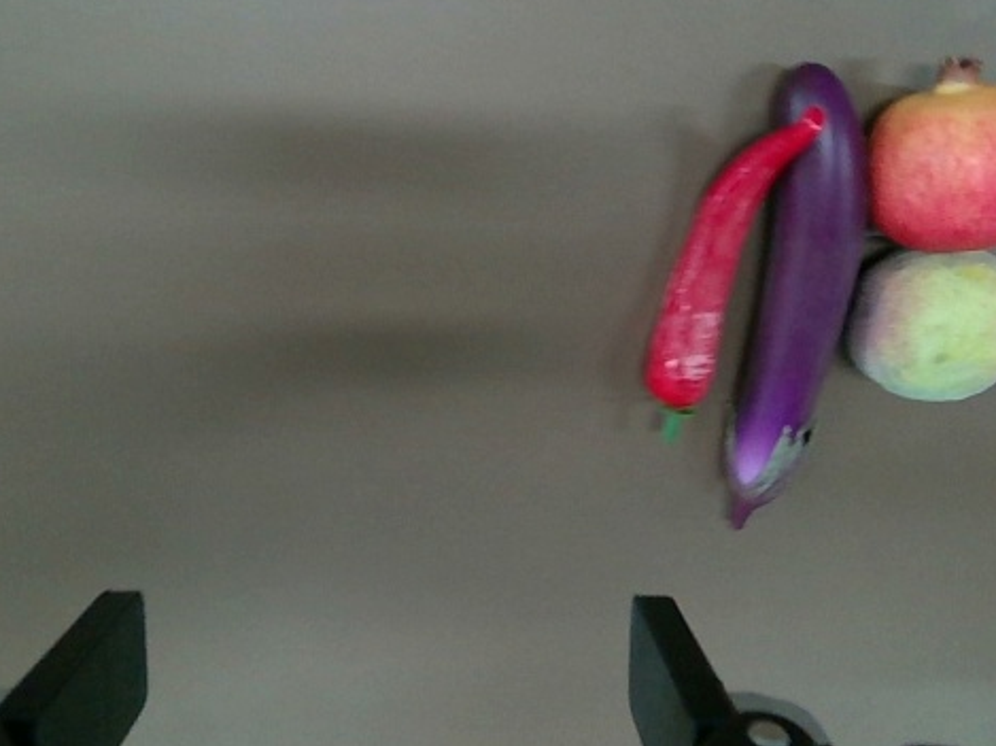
<question>If you read the image row by row starting at the top edge, which of the purple eggplant or the red chili pepper at (682, 353) comes up first?</question>
<answer>The purple eggplant</answer>
<question>If a waterline drawn on the image rose steadily from its bottom edge, which of the purple eggplant or the red chili pepper at (682, 353) would it reach last?</question>
<answer>The purple eggplant</answer>
<question>From the camera's perspective, should a hand pushing the red chili pepper at (682, 353) sideways away from the gripper start on its left or right side?</question>
<answer>Left</answer>
<question>To approach the purple eggplant from its side facing away from the gripper, should you come in from the right or left, in the camera's view?</question>
<answer>Right</answer>
<question>Should a stitched panorama frame go on the right or left edge to reveal more space on the side of the gripper opposite the purple eggplant?</question>
<answer>Left</answer>
